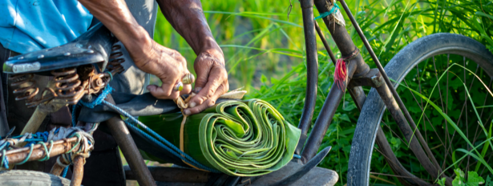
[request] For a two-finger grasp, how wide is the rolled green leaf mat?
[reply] Around 0.18 m.
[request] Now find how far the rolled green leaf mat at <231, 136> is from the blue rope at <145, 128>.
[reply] Around 0.20 m.
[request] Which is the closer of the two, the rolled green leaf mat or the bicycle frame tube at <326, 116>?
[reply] The rolled green leaf mat.
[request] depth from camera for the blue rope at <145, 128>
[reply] Around 1.26 m.
